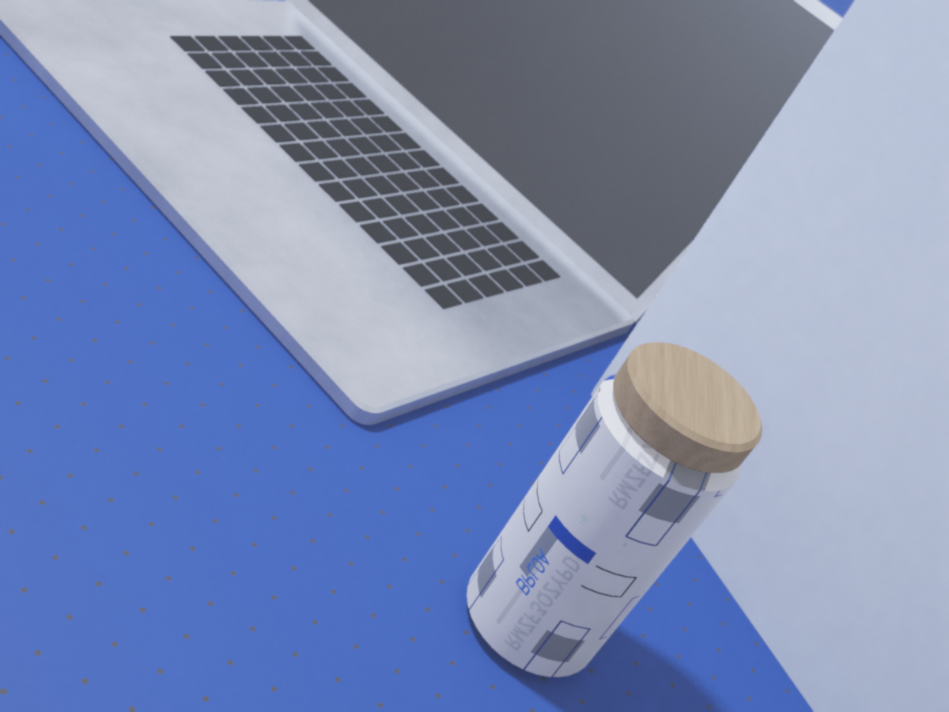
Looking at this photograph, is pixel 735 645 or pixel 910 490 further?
pixel 735 645

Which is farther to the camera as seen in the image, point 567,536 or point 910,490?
point 910,490

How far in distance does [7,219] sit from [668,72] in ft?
1.35

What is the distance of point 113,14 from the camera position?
0.73 metres

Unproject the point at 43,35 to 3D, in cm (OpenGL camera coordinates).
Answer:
(-24.5, 18.3, -67.3)

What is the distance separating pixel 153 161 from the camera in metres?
0.63

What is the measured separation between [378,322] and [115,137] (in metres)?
0.17

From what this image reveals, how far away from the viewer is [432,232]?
2.288 feet

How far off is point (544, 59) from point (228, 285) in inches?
11.76

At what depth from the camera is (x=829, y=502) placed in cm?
53.9

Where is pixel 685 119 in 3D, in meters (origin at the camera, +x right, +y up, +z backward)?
(0.132, 0.148, -0.741)

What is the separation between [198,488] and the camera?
484 millimetres

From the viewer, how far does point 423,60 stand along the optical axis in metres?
0.81

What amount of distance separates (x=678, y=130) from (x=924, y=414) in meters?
0.30

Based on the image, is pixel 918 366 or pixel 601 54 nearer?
pixel 918 366

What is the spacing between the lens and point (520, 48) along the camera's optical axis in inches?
31.02

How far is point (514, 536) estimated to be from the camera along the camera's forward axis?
0.47 metres
